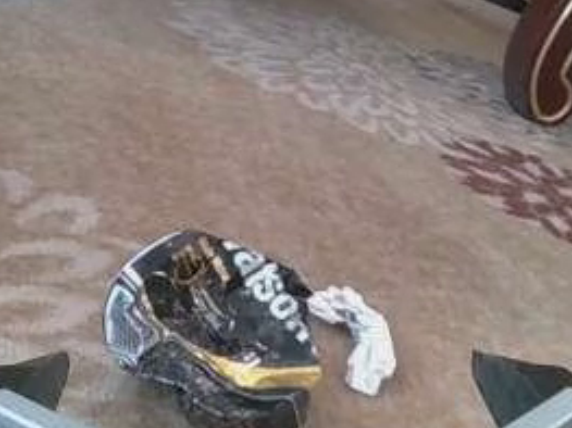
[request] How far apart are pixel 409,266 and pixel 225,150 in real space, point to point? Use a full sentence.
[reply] Pixel 225,150 lies at a distance from pixel 409,266 of about 162 mm.
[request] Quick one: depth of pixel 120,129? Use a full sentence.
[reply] Looking through the camera, pixel 120,129 is about 593 mm away.
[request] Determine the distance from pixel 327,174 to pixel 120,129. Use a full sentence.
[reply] As the crow flies, pixel 327,174 to pixel 120,129 is 160 mm.
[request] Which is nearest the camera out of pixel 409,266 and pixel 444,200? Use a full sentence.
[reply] Checking pixel 409,266 against pixel 444,200, the one with less depth is pixel 409,266.
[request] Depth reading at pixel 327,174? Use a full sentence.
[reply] Seen from the camera, pixel 327,174 lies at a depth of 649 mm.
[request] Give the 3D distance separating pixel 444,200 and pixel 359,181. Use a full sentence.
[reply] Going straight from pixel 444,200 to pixel 359,181 covers 73 mm.
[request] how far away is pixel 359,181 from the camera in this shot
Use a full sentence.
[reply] From the lens, pixel 359,181 is about 658 mm away.
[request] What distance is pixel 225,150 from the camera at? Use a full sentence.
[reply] From the lens, pixel 225,150 is about 622 mm away.
